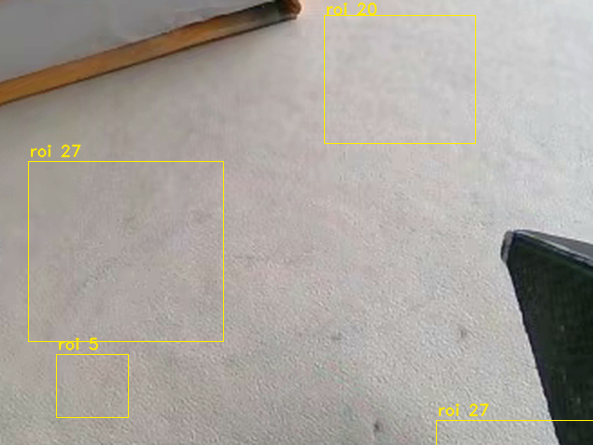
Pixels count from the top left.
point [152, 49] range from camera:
17 centimetres
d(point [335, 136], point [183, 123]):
3 centimetres
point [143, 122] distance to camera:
16 centimetres
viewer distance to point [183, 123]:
16 centimetres
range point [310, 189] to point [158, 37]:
6 centimetres
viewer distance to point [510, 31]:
18 centimetres
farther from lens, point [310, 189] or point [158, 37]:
point [158, 37]
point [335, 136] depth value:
15 centimetres
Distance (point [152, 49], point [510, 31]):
9 centimetres
